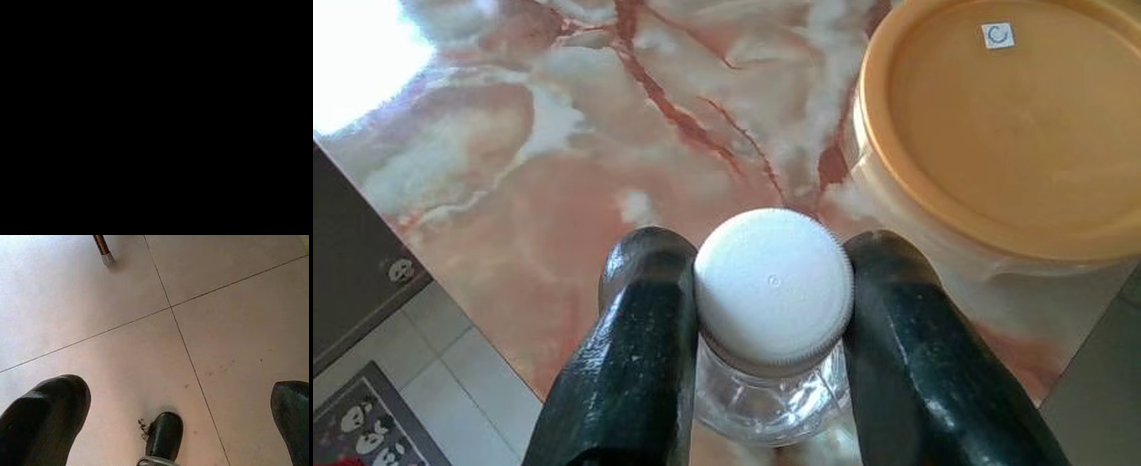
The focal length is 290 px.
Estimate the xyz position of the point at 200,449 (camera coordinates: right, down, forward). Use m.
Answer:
(0.101, 0.220, 0.639)

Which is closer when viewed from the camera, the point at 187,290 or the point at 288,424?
the point at 288,424

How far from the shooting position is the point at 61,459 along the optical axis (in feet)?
0.272

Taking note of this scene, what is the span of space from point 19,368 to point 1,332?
0.100 metres

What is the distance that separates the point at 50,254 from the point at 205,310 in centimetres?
40.4

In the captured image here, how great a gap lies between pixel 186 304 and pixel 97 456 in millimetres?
404

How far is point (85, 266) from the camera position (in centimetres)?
70.9

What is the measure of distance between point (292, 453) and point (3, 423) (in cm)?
8.3

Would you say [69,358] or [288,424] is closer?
[288,424]

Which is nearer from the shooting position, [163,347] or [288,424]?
[288,424]

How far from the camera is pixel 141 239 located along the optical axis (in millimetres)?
700

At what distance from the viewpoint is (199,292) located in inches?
26.54

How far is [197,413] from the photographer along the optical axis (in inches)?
25.46

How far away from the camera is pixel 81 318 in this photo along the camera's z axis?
70.2cm

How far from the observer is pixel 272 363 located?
2.100 feet

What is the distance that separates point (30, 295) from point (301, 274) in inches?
25.26

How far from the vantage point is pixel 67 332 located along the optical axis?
0.702m

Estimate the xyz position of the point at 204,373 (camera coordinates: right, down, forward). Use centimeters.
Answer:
(11.2, 5.2, 65.4)

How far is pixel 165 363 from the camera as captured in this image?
0.667 metres

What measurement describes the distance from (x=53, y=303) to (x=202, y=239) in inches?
15.03

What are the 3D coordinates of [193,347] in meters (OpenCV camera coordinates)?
(0.089, -0.007, 0.664)
